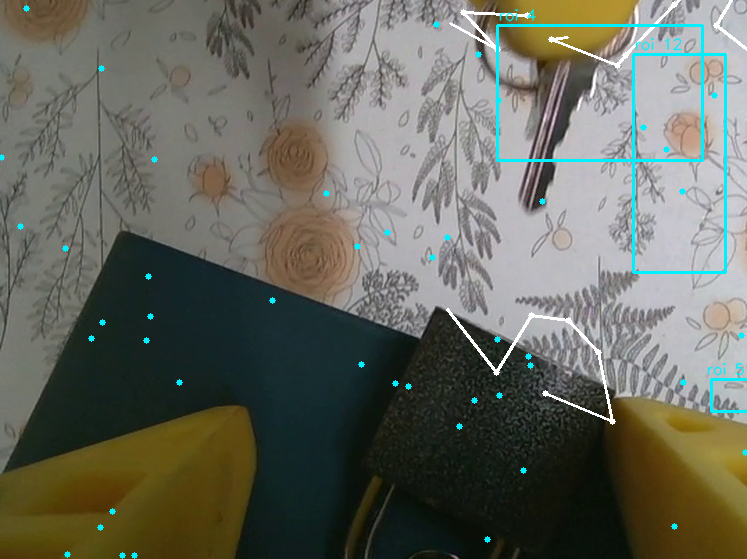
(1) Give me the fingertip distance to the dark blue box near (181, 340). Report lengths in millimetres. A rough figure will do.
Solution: 48 mm
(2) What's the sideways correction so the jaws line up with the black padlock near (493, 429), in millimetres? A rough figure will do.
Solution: right 9 mm
